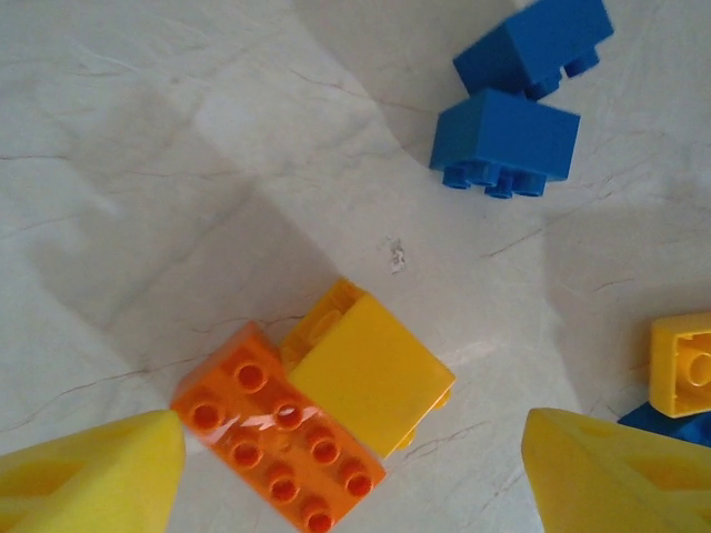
Query: Looking at this photo, what's the depth of the orange eight-stud brick at (x=278, y=461)? Round it. Reply in plain English.
Result: The image puts the orange eight-stud brick at (x=278, y=461) at a depth of 0.13 m.
Query: How far is the smooth-faced yellow brick at (x=367, y=379) from me, looking through this camera? Round it. Reply in plain English.
Result: In camera coordinates, the smooth-faced yellow brick at (x=367, y=379) has a depth of 0.12 m.
Query: Distance of the spot at (x=481, y=136) from the lens? Round it. Reply in plain English.
Result: The spot at (x=481, y=136) has a depth from the camera of 0.12 m.
Query: Would the spot at (x=248, y=365) be farther from the viewpoint than the spot at (x=346, y=275)?
Result: No
Query: What's the depth to the spot at (x=380, y=401)? Round it. Reply in plain English.
Result: The camera depth at the spot at (x=380, y=401) is 0.12 m.
Query: What's the camera depth reading for the spot at (x=529, y=178)? Round it. Reply in plain English.
Result: Seen from the camera, the spot at (x=529, y=178) lies at a depth of 0.13 m.
